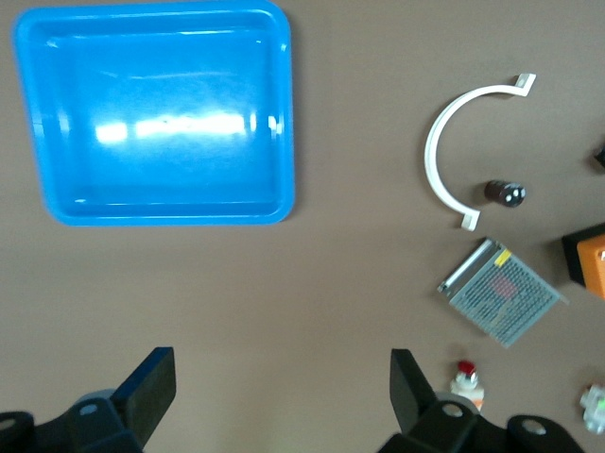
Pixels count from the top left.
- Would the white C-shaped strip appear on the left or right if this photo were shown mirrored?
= left
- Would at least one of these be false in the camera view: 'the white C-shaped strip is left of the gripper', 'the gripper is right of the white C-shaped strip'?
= yes
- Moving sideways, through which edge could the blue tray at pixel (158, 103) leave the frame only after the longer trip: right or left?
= right
